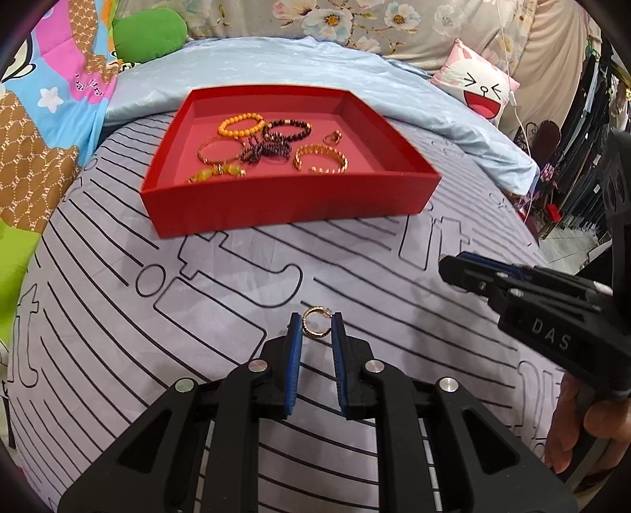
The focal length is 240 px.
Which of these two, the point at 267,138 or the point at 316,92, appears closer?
the point at 267,138

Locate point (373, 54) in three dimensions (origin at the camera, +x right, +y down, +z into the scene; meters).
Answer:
(0.268, -0.938, 0.811)

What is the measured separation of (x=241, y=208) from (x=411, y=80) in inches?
36.69

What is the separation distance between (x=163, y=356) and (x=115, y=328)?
0.04 m

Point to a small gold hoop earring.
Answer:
(316, 322)

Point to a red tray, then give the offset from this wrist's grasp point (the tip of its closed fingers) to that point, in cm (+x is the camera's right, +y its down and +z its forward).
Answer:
(276, 201), offset (-2.7, -7.3, 3.6)

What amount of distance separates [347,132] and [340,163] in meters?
0.09

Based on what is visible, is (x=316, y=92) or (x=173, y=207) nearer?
(x=173, y=207)

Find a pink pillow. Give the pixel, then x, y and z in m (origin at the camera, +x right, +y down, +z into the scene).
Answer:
[477, 85], at (0.710, -0.748, 0.679)

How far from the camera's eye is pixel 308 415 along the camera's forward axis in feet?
0.38

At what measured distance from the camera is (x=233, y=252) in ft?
0.55

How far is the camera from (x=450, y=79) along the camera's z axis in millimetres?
737

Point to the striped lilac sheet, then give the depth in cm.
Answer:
(197, 316), 13.7 cm

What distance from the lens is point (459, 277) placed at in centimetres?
13.5

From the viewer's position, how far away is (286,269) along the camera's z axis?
168mm

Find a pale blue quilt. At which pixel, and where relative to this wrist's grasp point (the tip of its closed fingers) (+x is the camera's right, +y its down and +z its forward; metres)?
[276,67], offset (-0.085, -0.447, 0.277)

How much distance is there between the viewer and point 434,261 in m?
0.20

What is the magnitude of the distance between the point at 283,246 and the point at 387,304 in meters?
0.09

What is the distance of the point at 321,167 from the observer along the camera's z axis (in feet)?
0.80

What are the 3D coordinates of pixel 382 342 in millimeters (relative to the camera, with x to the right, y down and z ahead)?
(44, 57, 149)

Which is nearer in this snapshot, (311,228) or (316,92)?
(311,228)

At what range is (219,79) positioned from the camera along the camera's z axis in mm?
315
